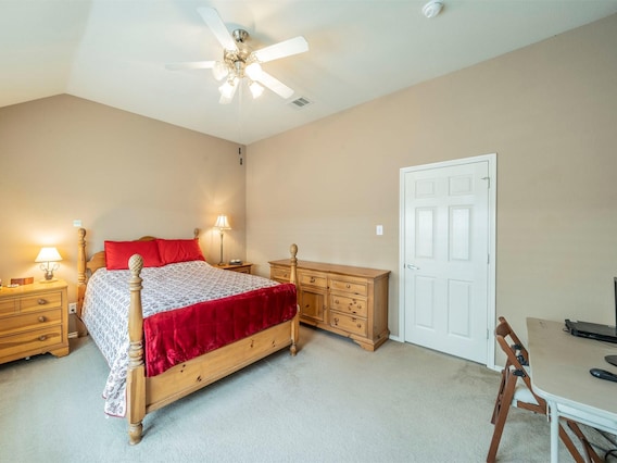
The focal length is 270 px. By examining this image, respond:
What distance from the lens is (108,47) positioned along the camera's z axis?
227 cm

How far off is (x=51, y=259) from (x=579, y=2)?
5.15 m

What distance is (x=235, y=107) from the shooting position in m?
3.46

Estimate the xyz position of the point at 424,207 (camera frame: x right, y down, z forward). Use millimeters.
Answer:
(1283, -272, 2978)

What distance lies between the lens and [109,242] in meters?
3.29

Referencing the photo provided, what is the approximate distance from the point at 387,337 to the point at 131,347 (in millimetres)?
2662

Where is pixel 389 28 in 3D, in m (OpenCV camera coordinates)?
(0.64, -1.61, 2.13)

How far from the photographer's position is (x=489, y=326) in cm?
258

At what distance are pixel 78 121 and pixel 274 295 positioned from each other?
326cm

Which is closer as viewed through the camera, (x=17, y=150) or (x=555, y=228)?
(x=555, y=228)

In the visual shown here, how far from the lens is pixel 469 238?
106 inches

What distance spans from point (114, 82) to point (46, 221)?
177cm

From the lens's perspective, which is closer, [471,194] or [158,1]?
[158,1]

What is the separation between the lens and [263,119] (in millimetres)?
3878

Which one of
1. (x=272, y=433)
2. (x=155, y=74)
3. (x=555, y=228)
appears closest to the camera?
(x=272, y=433)

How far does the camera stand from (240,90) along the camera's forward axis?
305 cm

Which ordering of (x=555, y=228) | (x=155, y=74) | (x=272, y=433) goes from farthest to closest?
(x=155, y=74) → (x=555, y=228) → (x=272, y=433)

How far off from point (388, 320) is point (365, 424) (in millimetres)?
1547

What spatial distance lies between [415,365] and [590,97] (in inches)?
107

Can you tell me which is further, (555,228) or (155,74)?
(155,74)

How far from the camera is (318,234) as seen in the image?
13.0 ft

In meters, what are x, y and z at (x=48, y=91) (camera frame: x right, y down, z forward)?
(-2.90, -1.55, 2.90)

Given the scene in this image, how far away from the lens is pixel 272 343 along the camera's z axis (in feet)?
8.58
